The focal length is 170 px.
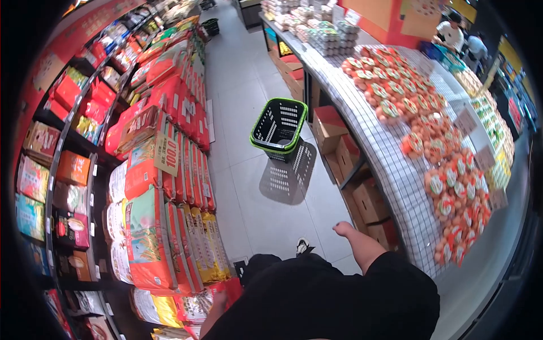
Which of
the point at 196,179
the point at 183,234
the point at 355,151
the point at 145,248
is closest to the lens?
the point at 145,248

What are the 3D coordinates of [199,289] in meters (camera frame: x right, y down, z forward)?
(-0.535, 0.783, 0.873)

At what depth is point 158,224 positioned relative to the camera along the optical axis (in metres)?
0.776

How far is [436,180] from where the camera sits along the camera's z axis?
21.28 inches

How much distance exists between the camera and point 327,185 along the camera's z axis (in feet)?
5.254

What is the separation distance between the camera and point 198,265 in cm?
104.0

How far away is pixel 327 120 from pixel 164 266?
1.517 meters

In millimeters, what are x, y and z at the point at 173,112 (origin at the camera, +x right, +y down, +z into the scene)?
(-919, -519, 1236)

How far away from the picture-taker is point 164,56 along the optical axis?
1.406 meters

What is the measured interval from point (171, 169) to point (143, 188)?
0.252m

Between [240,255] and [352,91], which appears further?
[240,255]

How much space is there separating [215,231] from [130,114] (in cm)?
156.2

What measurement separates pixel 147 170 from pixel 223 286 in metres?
1.005

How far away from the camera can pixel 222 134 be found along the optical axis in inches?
79.33

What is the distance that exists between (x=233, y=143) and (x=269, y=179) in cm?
61.3

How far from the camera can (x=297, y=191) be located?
5.382 ft

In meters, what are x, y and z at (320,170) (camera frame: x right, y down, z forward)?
(0.403, -0.021, 1.681)

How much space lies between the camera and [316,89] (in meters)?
1.312

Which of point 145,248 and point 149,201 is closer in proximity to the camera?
point 145,248

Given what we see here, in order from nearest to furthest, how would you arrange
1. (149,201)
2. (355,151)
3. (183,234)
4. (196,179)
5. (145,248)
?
(145,248), (149,201), (183,234), (355,151), (196,179)

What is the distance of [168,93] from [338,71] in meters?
1.395

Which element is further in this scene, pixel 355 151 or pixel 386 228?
pixel 355 151

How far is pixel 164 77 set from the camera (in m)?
1.403
